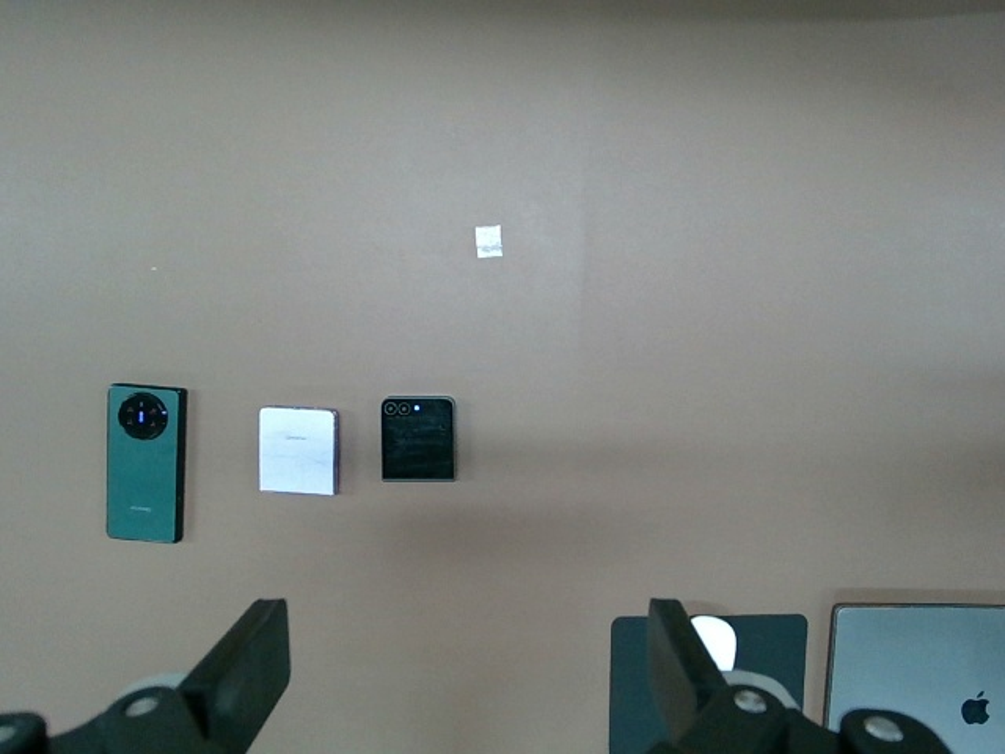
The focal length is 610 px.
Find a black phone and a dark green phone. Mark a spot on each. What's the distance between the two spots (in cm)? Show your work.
Black phone: at (416, 423), depth ≈ 60.2 cm
Dark green phone: at (145, 412), depth ≈ 59.0 cm
Offset across the image ≈ 26.5 cm
Depth offset = 60.2 - 59.0 = 1.2 cm
Distance = √(offset across the image² + depth offset²) = √(26.5² + 1.2²) = 26.5 cm
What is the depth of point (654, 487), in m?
0.616
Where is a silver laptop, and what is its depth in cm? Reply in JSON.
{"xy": [927, 663], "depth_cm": 63.3}
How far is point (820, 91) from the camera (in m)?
0.576
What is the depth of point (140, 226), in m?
0.580
